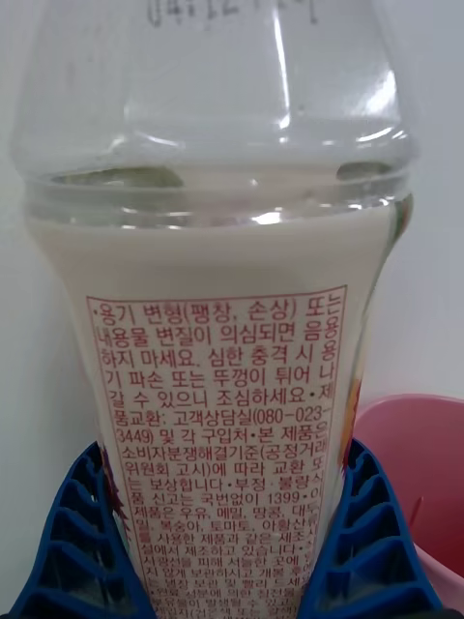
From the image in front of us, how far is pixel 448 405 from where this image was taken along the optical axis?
29.9 centimetres

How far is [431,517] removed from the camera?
0.33 m

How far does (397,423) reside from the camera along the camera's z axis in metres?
0.31

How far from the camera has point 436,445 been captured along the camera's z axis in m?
0.31

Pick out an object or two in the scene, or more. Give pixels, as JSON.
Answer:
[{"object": "bottle", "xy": [222, 318]}]
